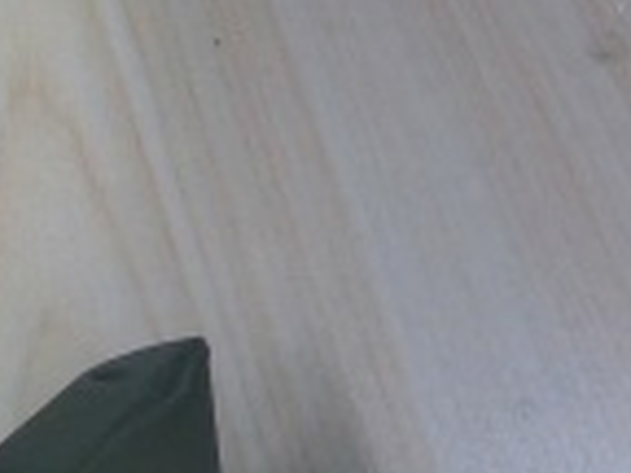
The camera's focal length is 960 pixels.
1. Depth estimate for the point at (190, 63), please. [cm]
14.5cm
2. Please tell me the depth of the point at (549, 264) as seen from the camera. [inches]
4.5in
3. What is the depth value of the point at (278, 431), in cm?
10.9cm
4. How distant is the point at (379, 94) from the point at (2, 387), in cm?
6.1cm
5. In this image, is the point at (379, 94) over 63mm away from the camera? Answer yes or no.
yes
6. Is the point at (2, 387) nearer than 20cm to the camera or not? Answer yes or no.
yes
